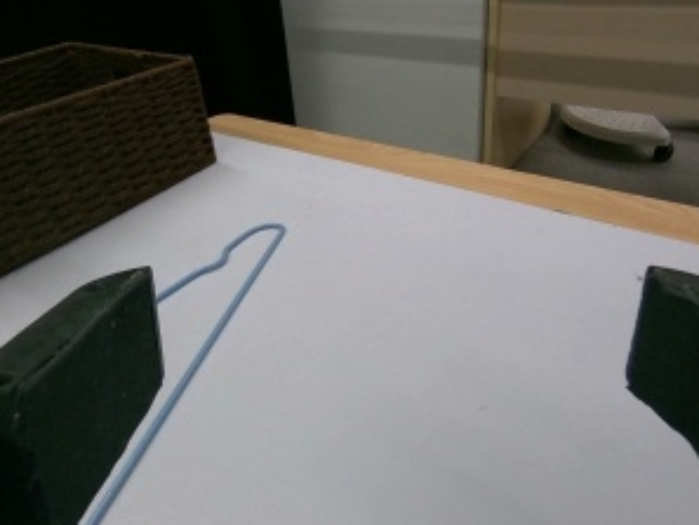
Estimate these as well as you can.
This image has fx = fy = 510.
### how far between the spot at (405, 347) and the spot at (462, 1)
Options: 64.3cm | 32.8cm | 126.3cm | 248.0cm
126.3cm

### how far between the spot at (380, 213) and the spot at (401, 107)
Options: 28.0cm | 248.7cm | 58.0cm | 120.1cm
120.1cm

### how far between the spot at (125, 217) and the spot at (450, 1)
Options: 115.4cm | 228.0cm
115.4cm

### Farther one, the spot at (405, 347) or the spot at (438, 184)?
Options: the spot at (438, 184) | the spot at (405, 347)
the spot at (438, 184)

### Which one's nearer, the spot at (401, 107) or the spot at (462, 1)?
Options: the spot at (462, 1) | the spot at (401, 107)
the spot at (462, 1)

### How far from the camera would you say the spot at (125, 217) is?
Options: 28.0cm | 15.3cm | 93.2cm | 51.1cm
51.1cm

